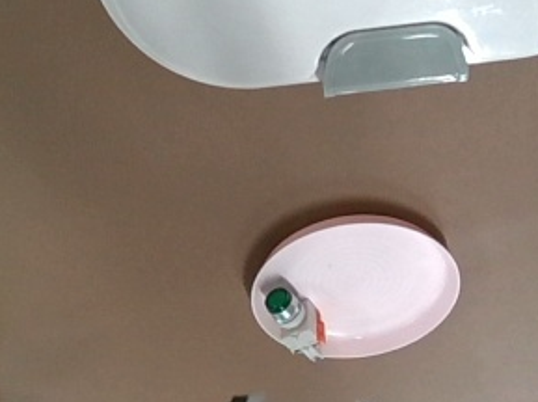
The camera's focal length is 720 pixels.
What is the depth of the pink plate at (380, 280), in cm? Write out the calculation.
Actual size ~ 17.9 cm
Edge pixels: (254, 287), (458, 287)
Size in the image = 458 - 254 = 204 px
Depth = focal length * actual size / size in the image = 720 * 17.9 / 204 = 63.2 cm
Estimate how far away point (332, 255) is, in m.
0.60
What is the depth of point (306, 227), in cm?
59.1
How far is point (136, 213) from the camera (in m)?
0.57
